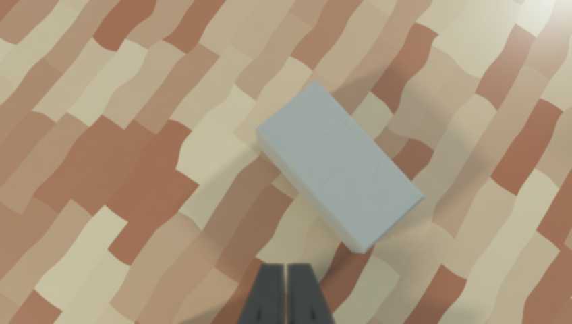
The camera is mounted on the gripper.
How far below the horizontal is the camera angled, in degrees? 79
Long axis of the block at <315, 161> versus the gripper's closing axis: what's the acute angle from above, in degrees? 49
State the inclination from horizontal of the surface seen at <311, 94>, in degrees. 0
